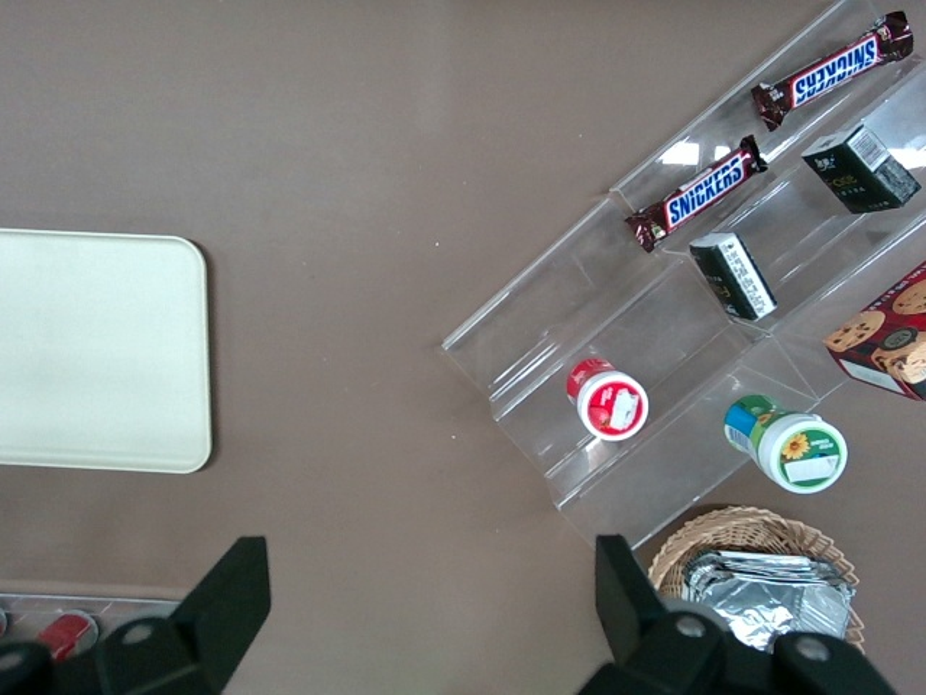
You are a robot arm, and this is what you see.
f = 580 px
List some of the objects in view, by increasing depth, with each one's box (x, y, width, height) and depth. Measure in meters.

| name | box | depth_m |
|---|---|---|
| red white container | [567, 358, 81, 84] | 0.411 |
| small black box | [690, 233, 87, 87] | 0.437 |
| chocolate bar | [625, 135, 142, 117] | 0.520 |
| clear plastic shelf | [443, 0, 483, 544] | 0.601 |
| wicker basket | [650, 507, 214, 145] | 0.616 |

